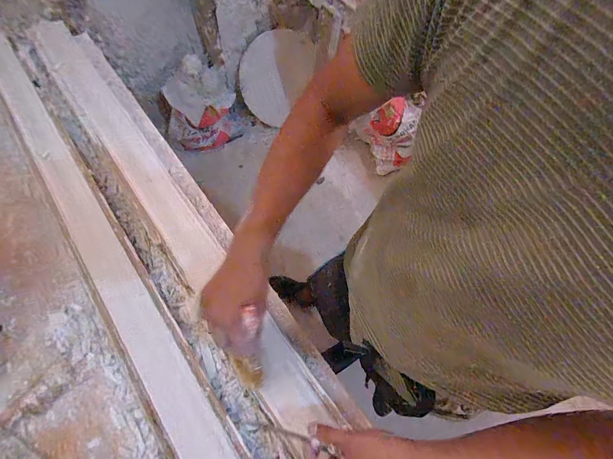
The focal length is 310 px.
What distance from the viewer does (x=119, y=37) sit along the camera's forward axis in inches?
52.99

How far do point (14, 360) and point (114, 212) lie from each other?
0.31m

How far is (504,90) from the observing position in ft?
0.90

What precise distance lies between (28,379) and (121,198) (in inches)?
14.58

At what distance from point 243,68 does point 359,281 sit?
1.57m

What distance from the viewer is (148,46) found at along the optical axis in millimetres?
1440

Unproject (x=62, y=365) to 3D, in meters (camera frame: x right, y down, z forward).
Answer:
(-0.425, 0.238, 0.538)

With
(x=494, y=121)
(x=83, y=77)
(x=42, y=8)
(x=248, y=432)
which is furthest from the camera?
(x=42, y=8)

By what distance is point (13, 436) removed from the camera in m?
0.50

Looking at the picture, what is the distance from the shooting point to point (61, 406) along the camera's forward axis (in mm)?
518

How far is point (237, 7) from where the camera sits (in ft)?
4.68

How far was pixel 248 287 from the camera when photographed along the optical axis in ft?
1.43

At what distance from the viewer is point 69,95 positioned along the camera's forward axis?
809 mm

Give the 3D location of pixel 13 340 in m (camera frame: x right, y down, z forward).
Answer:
(-0.527, 0.200, 0.554)

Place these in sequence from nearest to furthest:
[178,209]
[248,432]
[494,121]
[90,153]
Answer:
[494,121] < [248,432] < [178,209] < [90,153]

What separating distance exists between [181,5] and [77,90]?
807mm

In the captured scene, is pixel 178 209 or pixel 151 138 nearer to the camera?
pixel 178 209

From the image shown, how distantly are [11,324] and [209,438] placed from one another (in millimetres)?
431

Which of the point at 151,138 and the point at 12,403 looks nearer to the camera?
the point at 12,403

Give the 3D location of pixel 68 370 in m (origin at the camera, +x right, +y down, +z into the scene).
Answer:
(-0.415, 0.246, 0.537)

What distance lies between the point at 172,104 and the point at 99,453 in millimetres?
1458

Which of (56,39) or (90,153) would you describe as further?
(56,39)

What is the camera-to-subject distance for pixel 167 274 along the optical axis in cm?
60.6
